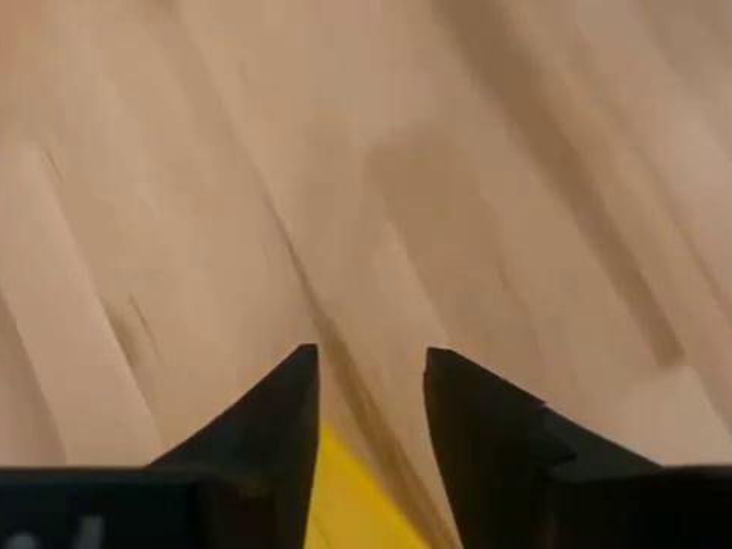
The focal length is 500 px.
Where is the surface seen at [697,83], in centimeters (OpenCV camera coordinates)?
(15.7, -9.1, 24.4)

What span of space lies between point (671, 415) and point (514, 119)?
0.499 ft

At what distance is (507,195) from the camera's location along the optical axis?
0.234m

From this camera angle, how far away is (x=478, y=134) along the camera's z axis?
0.776 ft

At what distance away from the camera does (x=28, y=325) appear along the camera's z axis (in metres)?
0.213

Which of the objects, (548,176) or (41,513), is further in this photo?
(548,176)

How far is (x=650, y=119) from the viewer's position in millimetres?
241

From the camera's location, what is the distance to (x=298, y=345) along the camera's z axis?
8.71 inches

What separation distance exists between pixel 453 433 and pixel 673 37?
9.77 inches

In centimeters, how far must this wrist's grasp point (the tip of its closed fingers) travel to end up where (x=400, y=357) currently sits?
11.7

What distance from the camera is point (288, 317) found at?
0.222 m

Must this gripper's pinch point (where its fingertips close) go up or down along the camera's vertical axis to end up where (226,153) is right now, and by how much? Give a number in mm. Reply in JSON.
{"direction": "up", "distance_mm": 76}

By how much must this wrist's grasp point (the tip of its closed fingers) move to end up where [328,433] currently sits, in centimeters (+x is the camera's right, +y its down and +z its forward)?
(-2.0, 5.1, 10.8)

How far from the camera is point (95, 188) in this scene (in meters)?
0.221

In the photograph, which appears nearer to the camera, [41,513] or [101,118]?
[41,513]

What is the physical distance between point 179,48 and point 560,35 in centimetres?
18.3

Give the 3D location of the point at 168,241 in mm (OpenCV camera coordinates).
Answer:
(-91, -15, 221)

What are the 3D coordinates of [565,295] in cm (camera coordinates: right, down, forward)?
(9.0, 0.9, 23.2)

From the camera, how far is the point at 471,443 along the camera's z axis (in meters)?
0.082

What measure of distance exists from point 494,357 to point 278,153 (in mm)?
136

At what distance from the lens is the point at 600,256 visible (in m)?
0.234

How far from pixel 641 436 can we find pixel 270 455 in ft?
0.726

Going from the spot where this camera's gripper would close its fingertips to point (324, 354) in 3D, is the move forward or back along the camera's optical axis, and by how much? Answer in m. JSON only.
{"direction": "forward", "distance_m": 0.112}

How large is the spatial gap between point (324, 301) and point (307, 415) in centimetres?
14.6

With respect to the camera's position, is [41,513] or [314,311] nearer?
[41,513]
